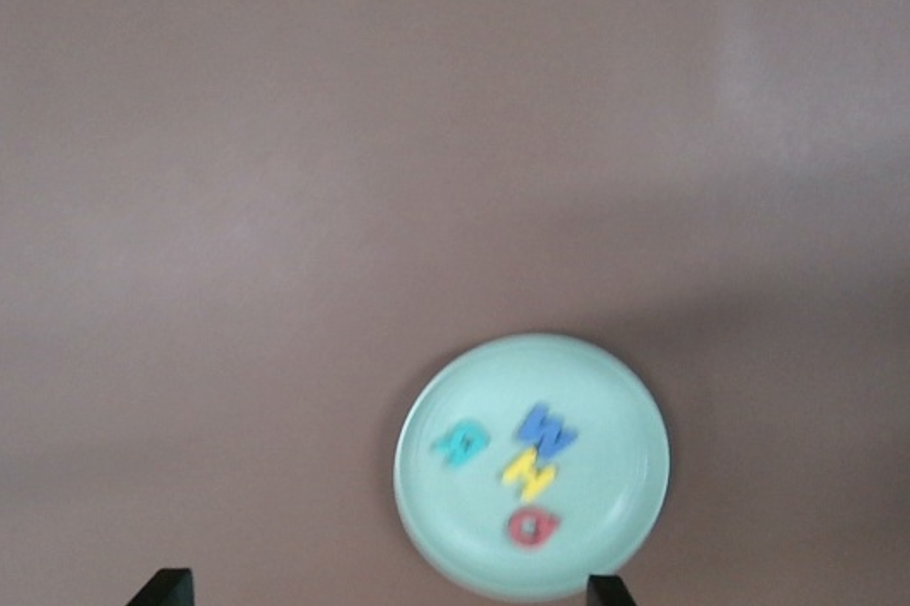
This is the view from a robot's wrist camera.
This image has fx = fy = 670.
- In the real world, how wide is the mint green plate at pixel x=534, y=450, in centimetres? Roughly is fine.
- Roughly 20 centimetres.
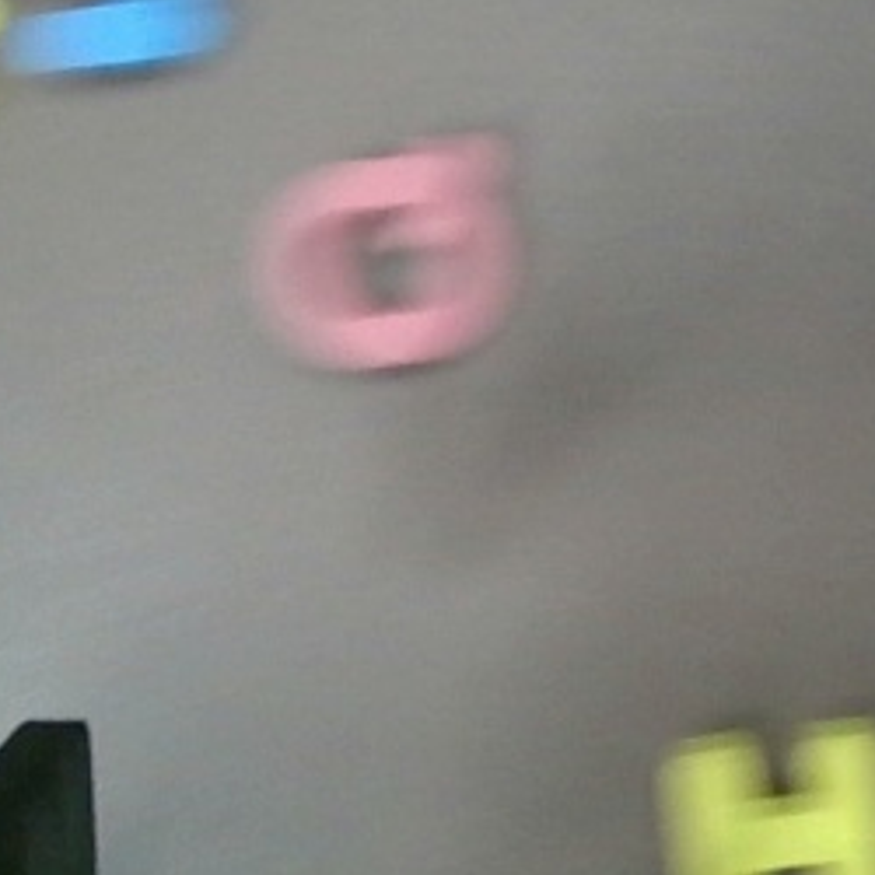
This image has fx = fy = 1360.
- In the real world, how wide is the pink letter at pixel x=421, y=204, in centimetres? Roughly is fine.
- Roughly 4 centimetres.
